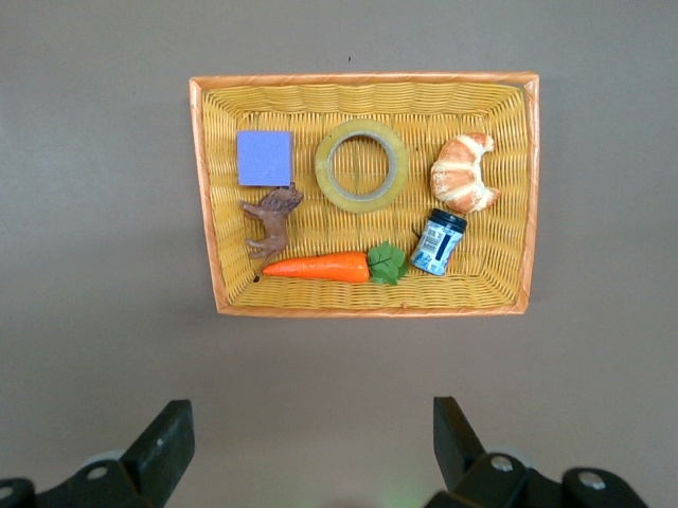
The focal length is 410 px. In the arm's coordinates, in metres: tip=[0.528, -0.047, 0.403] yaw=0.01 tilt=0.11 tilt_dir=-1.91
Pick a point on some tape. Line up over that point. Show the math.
Tape: pixel (358, 203)
Going straight down, the gripper lands at: (341, 235)
Gap right in the picture ≈ 0.022 m
Gap up in the picture ≈ 0.046 m
Picture right, in the arm's axes = (cos(yaw), sin(yaw)) = (cos(0.01), sin(0.01)) = (1.000, 0.010)
Picture up, in the arm's axes = (-sin(yaw), cos(yaw)) = (-0.010, 1.000)
Move = gap right × picture right + gap up × picture up = 0.022 × (1.000, 0.010) + 0.046 × (-0.010, 1.000) = (0.022, 0.046) m
Goal = tip + move = (0.528, -0.047) + (0.022, 0.046) = (0.550, -0.001) m
Distance to move = √(0.022² + 0.046²) = 0.051 m
Lined up to begin with (within 0.02 m)? 0.051 ≥ 0.02, so no
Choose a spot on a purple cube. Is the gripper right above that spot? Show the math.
Purple cube: pixel (265, 150)
Going straight down, the gripper lands at: (341, 235)
Gap right in the picture ≈ -0.083 m
Gap up in the picture ≈ 0.110 m
Picture right, in the arm's axes = (cos(yaw), sin(yaw)) = (cos(0.01), sin(0.01)) = (1.000, 0.010)
Picture up, in the arm's axes = (-sin(yaw), cos(yaw)) = (-0.010, 1.000)
Move = gap right × picture right + gap up × picture up = -0.083 × (1.000, 0.010) + 0.110 × (-0.010, 1.000) = (-0.084, 0.109) m
Goal = tip + move = (0.528, -0.047) + (-0.084, 0.109) = (0.444, 0.062) m
Distance to move = √((-0.084)² + 0.109²) = 0.138 m
Lined up (within 0.02 m)? 0.138 ≥ 0.02, so no
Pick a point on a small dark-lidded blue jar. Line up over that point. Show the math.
Small dark-lidded blue jar: pixel (446, 228)
Going straight down, the gripper lands at: (341, 235)
Gap right in the picture ≈ 0.130 m
Gap up in the picture ≈ 0.015 m
Picture right, in the arm's axes = (cos(yaw), sin(yaw)) = (cos(0.01), sin(0.01)) = (1.000, 0.010)
Picture up, in the arm's axes = (-sin(yaw), cos(yaw)) = (-0.010, 1.000)
Move = gap right × picture right + gap up × picture up = 0.130 × (1.000, 0.010) + 0.015 × (-0.010, 1.000) = (0.130, 0.016) m
Goal = tip + move = (0.528, -0.047) + (0.130, 0.016) = (0.658, -0.031) m
Distance to move = √(0.130² + 0.016²) = 0.131 m
Lined up to begin with (within 0.02 m)? 0.131 ≥ 0.02, so no
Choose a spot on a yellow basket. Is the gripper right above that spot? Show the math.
Yellow basket: pixel (429, 108)
Going straight down, the gripper lands at: (341, 235)
Gap right in the picture ≈ 0.111 m
Gap up in the picture ≈ 0.158 m
Picture right, in the arm's axes = (cos(yaw), sin(yaw)) = (cos(0.01), sin(0.01)) = (1.000, 0.010)
Picture up, in the arm's axes = (-sin(yaw), cos(yaw)) = (-0.010, 1.000)
Move = gap right × picture right + gap up × picture up = 0.111 × (1.000, 0.010) + 0.158 × (-0.010, 1.000) = (0.109, 0.159) m
Goal = tip + move = (0.528, -0.047) + (0.109, 0.159) = (0.637, 0.112) m
Distance to move = √(0.109² + 0.159²) = 0.193 m
Lined up (within 0.02 m)? 0.193 ≥ 0.02, so no
